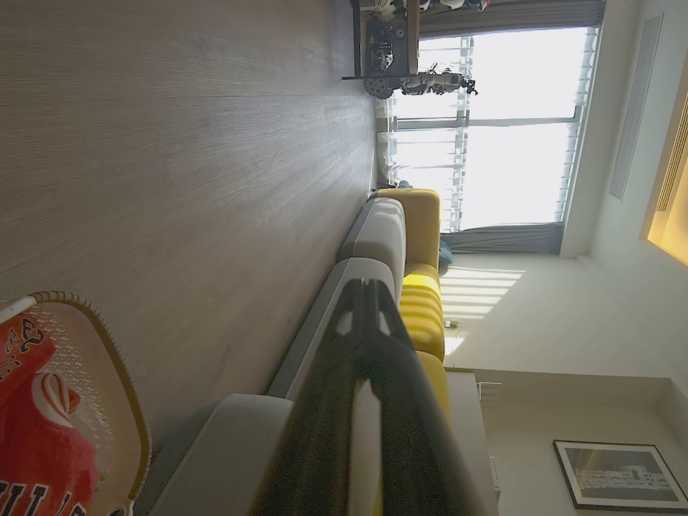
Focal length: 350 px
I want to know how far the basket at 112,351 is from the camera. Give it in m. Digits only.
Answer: 0.44
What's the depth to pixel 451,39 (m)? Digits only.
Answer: 3.46
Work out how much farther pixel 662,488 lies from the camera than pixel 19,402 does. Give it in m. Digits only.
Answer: 1.59
